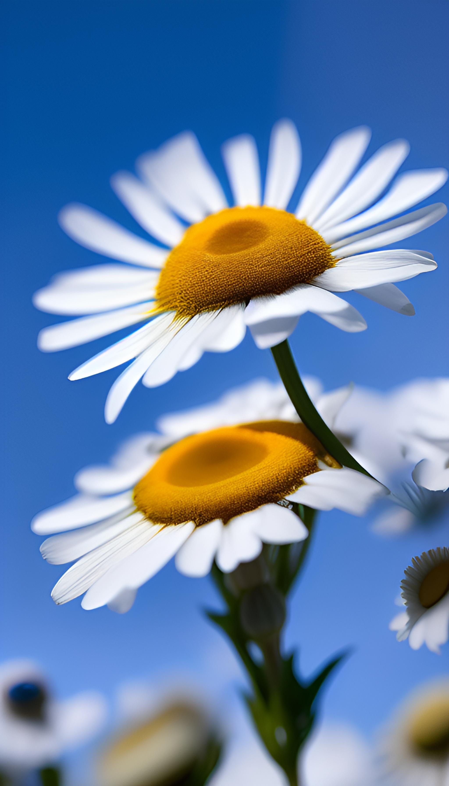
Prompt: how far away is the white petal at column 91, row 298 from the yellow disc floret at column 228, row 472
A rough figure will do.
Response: 3 cm

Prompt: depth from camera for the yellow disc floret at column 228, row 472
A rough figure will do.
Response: 10 cm

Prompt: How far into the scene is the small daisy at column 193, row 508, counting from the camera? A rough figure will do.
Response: 9 cm

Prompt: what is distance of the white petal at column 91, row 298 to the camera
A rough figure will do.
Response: 11 cm

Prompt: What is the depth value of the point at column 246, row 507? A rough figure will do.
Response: 9 cm

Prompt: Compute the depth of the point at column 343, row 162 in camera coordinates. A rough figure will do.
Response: 11 cm

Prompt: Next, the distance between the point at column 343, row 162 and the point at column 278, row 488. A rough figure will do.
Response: 4 cm

